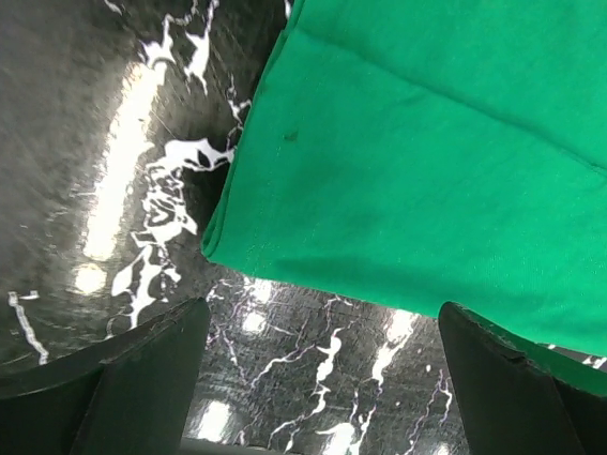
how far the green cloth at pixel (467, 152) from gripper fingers My estimate: 11.3 centimeters.
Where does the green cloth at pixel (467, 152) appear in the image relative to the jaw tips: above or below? In the image, the green cloth at pixel (467, 152) is above the jaw tips.
